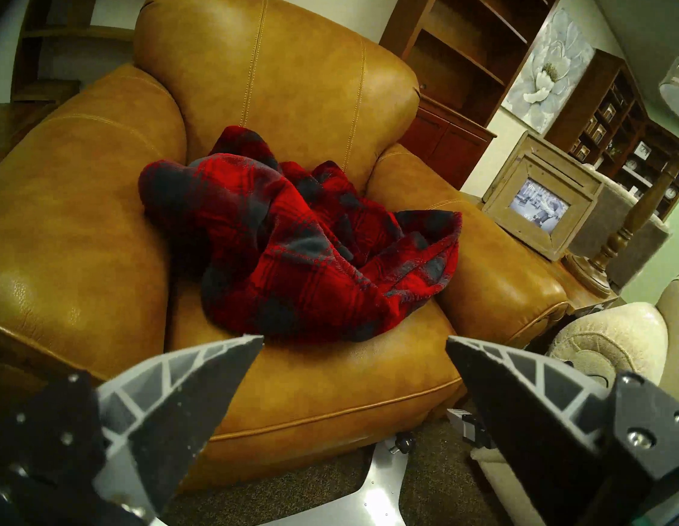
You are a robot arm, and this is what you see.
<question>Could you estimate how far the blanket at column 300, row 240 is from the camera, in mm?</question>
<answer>348 mm</answer>
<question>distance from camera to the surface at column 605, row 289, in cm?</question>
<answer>82.9 cm</answer>
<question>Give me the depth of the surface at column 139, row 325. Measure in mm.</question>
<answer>243 mm</answer>
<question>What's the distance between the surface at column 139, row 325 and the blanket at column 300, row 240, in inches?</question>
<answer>7.3 in</answer>
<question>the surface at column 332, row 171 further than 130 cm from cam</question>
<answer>No</answer>
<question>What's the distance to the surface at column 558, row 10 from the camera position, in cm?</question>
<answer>168.2 cm</answer>
